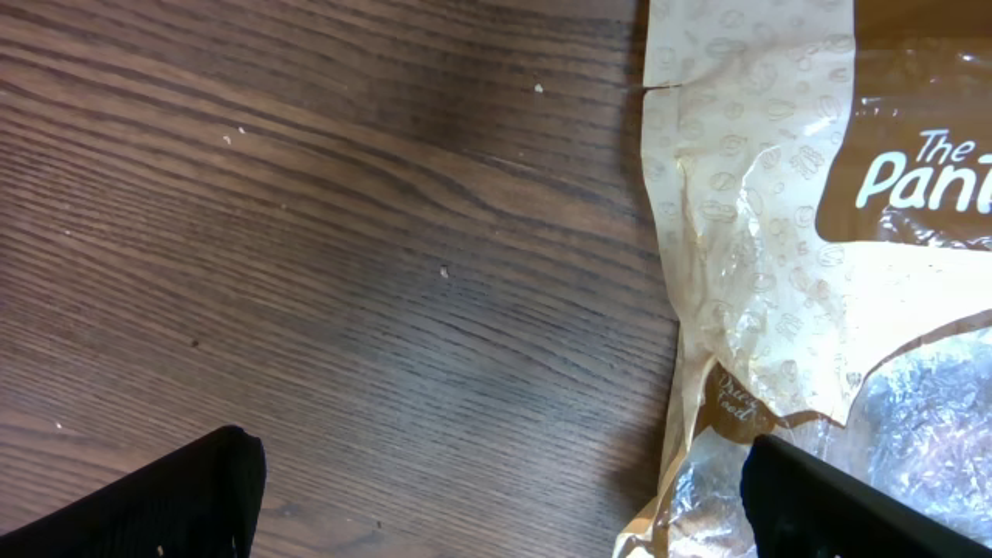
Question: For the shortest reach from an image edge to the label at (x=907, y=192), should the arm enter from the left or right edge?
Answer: Right

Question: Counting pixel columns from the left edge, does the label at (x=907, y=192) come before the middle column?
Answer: No

